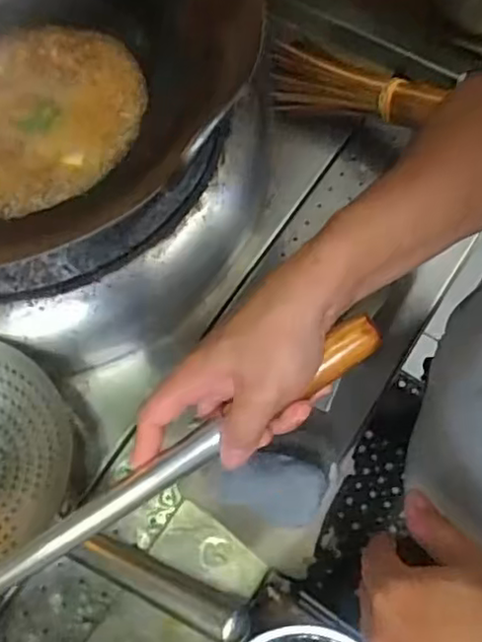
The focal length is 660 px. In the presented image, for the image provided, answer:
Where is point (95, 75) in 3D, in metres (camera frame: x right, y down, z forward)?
(-0.152, -0.258, 0.693)

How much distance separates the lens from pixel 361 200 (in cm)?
40.8

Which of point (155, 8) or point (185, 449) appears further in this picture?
point (155, 8)

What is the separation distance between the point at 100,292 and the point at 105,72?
0.236 m

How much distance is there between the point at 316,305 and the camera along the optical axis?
1.271ft

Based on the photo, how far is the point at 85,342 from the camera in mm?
662

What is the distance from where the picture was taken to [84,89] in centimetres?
69.0

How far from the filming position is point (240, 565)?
590 mm

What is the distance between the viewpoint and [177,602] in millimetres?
497

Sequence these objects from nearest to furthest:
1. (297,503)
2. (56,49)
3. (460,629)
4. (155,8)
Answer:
(460,629) < (297,503) < (56,49) < (155,8)

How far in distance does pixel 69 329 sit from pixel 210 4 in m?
0.466

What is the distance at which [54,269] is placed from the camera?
63.1 centimetres

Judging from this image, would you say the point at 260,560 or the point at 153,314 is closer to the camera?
the point at 260,560

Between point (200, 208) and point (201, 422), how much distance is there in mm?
299

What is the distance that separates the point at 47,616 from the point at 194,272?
1.158 feet

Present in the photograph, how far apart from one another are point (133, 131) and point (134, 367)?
0.811 ft

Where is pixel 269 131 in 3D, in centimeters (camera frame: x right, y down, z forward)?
(3.4, -22.5, 77.2)

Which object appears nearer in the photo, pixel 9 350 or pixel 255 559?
pixel 255 559

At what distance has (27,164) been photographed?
669 millimetres

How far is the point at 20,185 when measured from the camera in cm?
65.9

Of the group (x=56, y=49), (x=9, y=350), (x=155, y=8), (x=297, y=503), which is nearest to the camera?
(x=297, y=503)

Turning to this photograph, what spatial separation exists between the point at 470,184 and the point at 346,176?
35.7cm

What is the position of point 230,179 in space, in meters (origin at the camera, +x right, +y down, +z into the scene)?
(-0.010, -0.149, 0.691)
